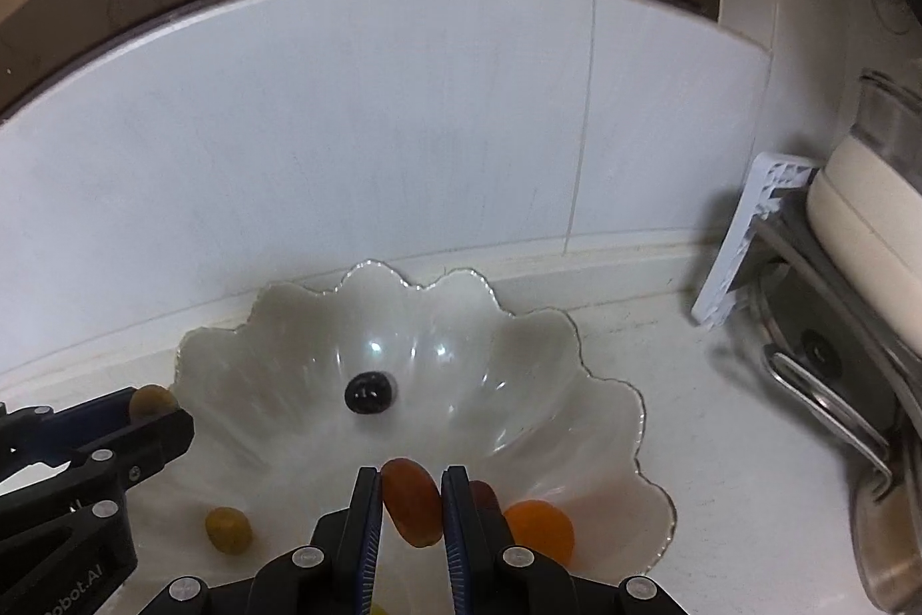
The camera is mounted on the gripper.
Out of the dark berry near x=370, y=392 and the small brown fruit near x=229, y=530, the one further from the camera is the dark berry.
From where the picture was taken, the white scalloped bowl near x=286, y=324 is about 25.7 cm away.
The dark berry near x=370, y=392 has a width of 3.2 cm.
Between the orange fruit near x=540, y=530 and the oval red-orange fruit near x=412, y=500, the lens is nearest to the oval red-orange fruit.
